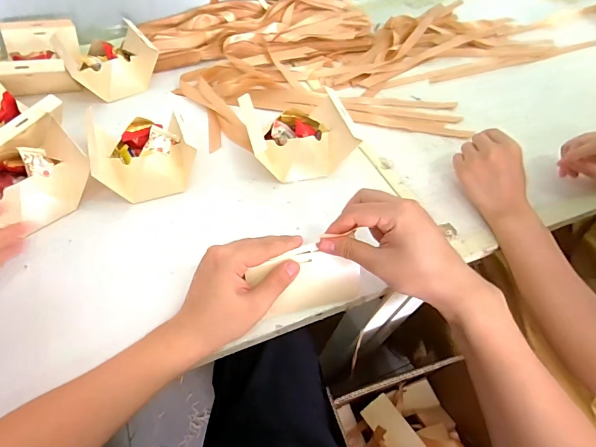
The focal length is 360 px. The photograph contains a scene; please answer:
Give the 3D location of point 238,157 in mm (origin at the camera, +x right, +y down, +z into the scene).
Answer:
(-93, -102, 545)

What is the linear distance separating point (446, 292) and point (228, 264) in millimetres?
200

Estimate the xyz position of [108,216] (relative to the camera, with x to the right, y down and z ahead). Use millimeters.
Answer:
(-255, -9, 452)

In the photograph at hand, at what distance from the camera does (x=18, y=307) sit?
37.0 centimetres

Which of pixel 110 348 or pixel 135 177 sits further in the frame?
pixel 135 177

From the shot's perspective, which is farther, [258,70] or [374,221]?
[258,70]

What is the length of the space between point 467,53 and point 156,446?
3.836 feet

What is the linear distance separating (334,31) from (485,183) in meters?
0.47

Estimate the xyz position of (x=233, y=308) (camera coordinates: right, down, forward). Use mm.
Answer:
(-61, 80, 328)

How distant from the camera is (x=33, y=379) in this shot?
34.7 centimetres

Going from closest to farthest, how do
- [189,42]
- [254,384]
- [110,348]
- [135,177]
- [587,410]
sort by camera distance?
1. [110,348]
2. [135,177]
3. [254,384]
4. [587,410]
5. [189,42]

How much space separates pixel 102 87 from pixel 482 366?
66.1 cm

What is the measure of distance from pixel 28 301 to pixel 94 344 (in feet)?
0.31

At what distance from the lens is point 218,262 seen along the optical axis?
33.2 cm

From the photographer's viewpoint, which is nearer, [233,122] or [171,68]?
[233,122]

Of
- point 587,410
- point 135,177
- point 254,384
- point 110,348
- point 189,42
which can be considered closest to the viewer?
point 110,348

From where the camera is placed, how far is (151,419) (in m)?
0.91

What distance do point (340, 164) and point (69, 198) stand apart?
15.08 inches

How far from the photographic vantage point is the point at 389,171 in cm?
56.2

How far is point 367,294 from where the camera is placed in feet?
1.43

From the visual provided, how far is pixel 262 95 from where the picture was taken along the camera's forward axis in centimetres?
63.3

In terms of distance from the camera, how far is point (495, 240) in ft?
1.66

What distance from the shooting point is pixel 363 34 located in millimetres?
767
